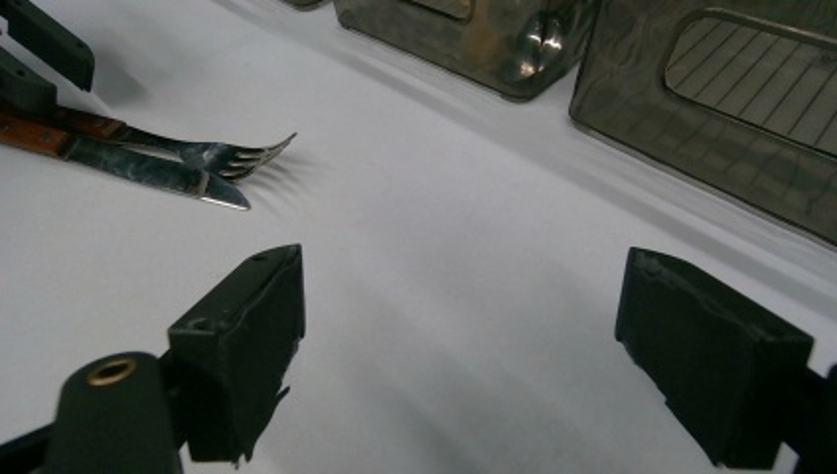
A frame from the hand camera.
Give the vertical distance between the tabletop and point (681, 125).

22 mm

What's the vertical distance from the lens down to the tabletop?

131 mm

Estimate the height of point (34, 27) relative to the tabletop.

44 mm

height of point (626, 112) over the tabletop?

18 mm

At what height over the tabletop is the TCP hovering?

38 mm

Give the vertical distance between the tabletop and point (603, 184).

0 mm

